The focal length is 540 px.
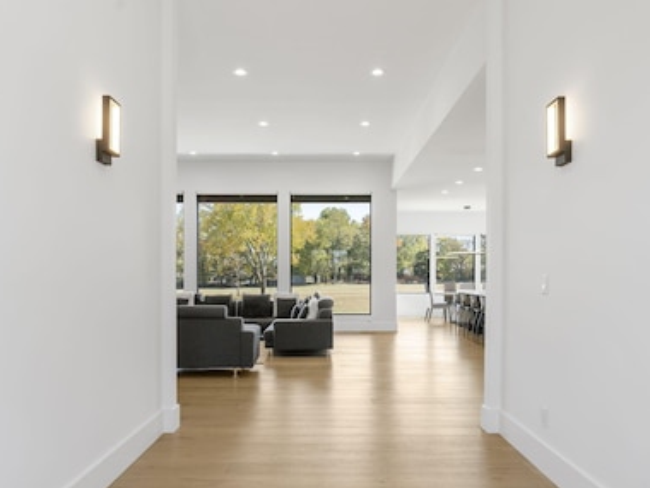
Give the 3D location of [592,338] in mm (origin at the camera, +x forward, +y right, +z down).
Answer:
(2533, 1288, 455)

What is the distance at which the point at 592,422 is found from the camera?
2487mm

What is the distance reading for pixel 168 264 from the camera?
390 centimetres

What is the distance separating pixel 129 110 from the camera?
10.9ft

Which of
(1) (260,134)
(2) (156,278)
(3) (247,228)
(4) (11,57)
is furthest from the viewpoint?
(3) (247,228)

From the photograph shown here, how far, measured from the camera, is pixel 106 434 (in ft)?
9.31

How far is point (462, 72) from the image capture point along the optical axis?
5.11 metres

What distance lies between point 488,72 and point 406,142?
4.99m

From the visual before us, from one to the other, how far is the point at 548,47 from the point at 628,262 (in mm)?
1543

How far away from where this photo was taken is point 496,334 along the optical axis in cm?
382

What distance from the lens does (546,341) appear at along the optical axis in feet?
10.1

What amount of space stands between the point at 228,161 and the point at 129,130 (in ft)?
25.4

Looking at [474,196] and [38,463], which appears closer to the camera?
[38,463]

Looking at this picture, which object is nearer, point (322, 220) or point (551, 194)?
point (551, 194)

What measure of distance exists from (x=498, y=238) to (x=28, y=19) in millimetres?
3077

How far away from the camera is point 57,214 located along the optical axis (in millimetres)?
2369

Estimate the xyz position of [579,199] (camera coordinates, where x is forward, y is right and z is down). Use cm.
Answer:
(276, 131, -22)

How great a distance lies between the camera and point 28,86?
2.17 m

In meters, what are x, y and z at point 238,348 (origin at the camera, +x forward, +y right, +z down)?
(6.00, -0.97, 1.19)

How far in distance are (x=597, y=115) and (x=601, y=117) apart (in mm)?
40

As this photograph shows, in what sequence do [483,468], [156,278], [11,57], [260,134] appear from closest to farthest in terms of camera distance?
[11,57]
[483,468]
[156,278]
[260,134]

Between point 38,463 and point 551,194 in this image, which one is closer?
point 38,463

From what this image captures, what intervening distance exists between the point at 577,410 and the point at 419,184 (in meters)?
8.10
